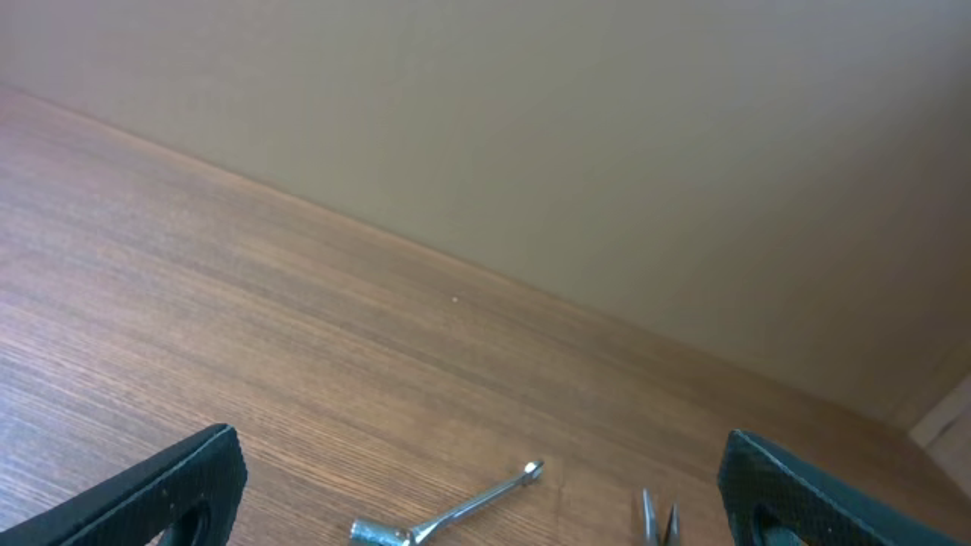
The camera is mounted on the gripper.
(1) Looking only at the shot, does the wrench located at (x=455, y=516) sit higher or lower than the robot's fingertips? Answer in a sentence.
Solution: In the shot, the wrench located at (x=455, y=516) appears lower than the robot's fingertips.
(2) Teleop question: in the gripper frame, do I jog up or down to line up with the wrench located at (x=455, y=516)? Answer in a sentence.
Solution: To aim directly at the wrench located at (x=455, y=516), the end effector must shift, in its own frame, down.
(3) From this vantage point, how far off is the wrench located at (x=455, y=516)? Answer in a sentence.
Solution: Measured from the camera, the wrench located at (x=455, y=516) is 29.7 cm away.
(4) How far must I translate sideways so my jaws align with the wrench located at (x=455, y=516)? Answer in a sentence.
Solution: The TCP must translate sideways to align with the wrench located at (x=455, y=516), by 1.6 cm left.
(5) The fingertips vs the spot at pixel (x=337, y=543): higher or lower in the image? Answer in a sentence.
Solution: In the image, the fingertips appear higher than the spot at pixel (x=337, y=543).
